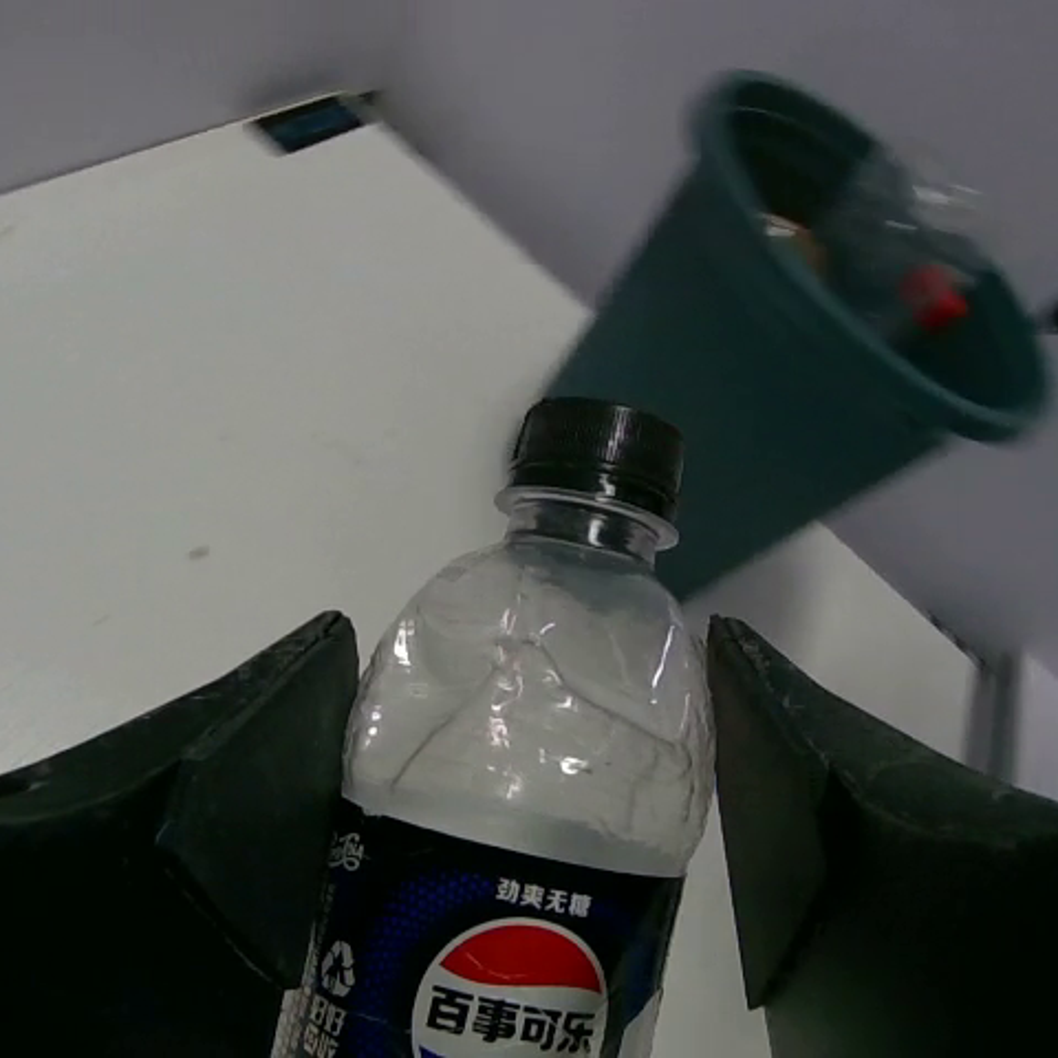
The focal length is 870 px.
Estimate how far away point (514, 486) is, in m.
0.140
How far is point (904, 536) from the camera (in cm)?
76.2
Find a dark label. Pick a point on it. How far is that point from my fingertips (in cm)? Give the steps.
Where the fingertips would meet: at (529, 634), depth ≈ 14.9 cm
Dark label: at (457, 948), depth ≈ 10.4 cm
Ahead = object depth - fingertip depth = 10.4 - 14.9 = -4.5 cm
Right of the fingertips ≈ -0.7 cm
Down from the fingertips ≈ 3.3 cm
Straight-line distance = sqrt(ahead^2 + right^2 + down^2) = sqrt((-4.5)^2 + (-0.7)^2 + 3.3^2) = 5.6 cm
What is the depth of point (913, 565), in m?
0.774
